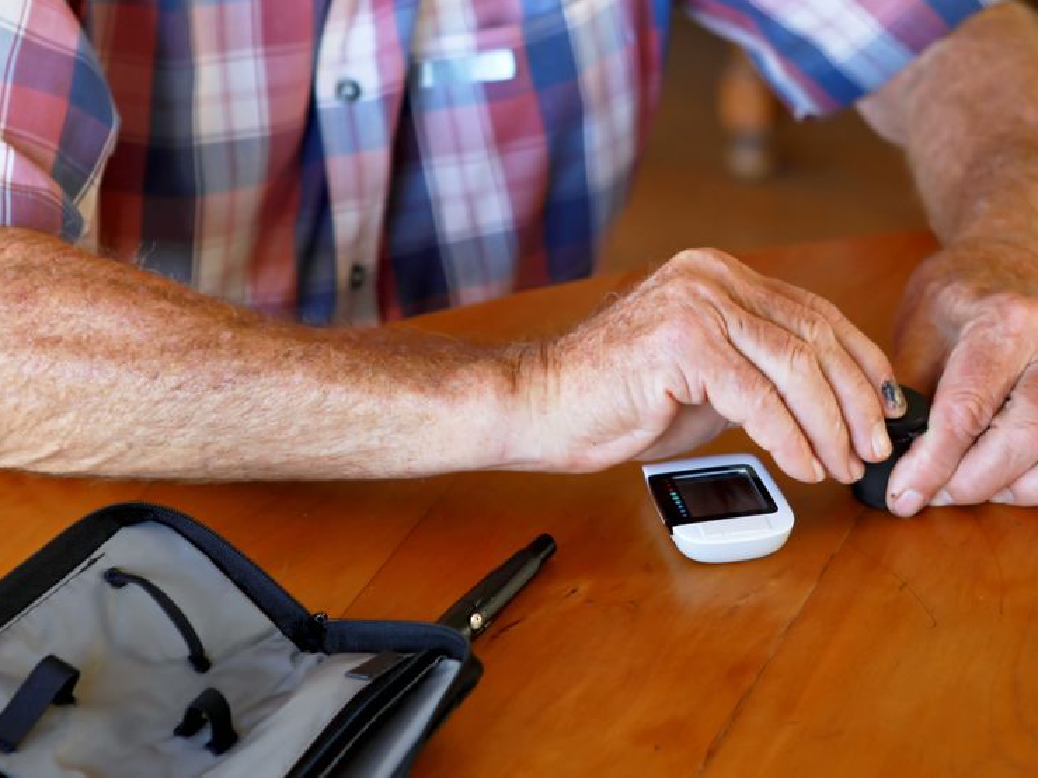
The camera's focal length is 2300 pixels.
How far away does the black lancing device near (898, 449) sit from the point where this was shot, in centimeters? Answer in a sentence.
In this image, the depth of the black lancing device near (898, 449) is roughly 93.4 cm.
